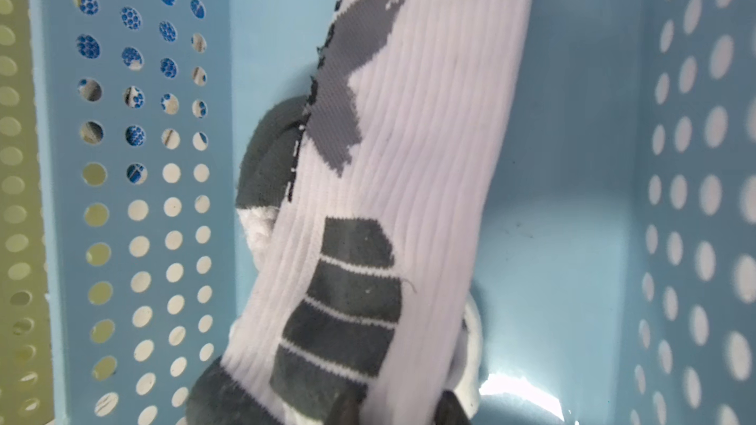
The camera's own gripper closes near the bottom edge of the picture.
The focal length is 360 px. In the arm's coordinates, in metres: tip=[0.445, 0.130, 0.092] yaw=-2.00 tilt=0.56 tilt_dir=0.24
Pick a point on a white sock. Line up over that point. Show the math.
White sock: pixel (413, 146)
Going straight down, the gripper lands at: (394, 413)
Offset right in the image ≈ -0.004 m
Offset up in the image ≈ 0.070 m
Image right, in the arm's axes = (cos(yaw), sin(yaw)) = (cos(-2.00), sin(-2.00)) = (-0.416, -0.909)
Image up, in the arm's axes = (-sin(yaw), cos(yaw)) = (0.909, -0.416)
Move = offset right * image right + offset up * image up = -0.004 * (-0.416, -0.909) + 0.070 * (0.909, -0.416) = (0.065, -0.025) m
Target = tip + move = (0.445, 0.130) + (0.065, -0.025) = (0.510, 0.105) m
Distance to move = sqrt(0.065^2 + (-0.025)^2) = 0.070 m
Lined up before moving (within 0.02 m)? 0.070 >= 0.02, so no
